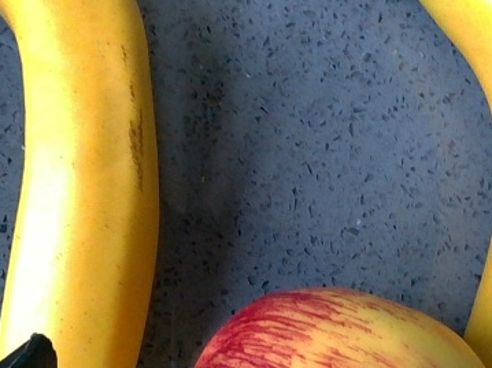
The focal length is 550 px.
- To approach the banana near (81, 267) from its side facing toward the gripper, should you come in from the right or left, in the camera's view?
- Right
- If this photo were rotated 180 degrees, would the banana end up left of centre?
- No
